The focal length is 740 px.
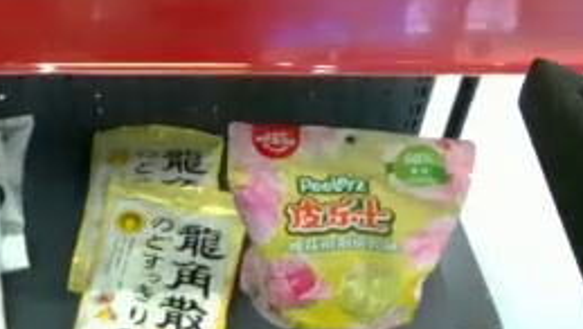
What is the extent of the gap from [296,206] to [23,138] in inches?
12.13

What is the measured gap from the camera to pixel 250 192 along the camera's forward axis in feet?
1.838

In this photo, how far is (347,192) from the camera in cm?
56.1

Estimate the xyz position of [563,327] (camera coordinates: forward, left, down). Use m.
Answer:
(1.283, -0.425, 0.257)

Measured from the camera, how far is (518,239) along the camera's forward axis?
1.372 meters

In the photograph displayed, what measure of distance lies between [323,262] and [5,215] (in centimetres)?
28.6

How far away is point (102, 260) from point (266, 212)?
0.546 feet

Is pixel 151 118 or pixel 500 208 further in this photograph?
pixel 500 208

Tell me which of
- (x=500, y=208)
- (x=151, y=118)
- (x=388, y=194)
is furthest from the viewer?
(x=500, y=208)

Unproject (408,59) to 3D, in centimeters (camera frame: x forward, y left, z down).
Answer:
(29.8, -4.5, -4.1)

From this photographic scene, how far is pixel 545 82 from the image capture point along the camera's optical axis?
12.9 centimetres

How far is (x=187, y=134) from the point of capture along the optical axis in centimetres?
74.6

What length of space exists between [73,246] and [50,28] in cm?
43.7

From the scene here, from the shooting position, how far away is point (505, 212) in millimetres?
1395

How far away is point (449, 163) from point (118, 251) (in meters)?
0.287

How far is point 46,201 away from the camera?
69.7 centimetres

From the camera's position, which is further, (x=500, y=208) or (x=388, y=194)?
(x=500, y=208)

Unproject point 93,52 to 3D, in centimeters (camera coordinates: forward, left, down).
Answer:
(27.2, 7.5, -4.2)

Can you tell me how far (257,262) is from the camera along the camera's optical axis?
612mm

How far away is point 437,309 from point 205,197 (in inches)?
9.15

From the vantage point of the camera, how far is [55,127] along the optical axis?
75.2 centimetres

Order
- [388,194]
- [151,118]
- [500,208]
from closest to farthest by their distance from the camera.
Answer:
[388,194] < [151,118] < [500,208]
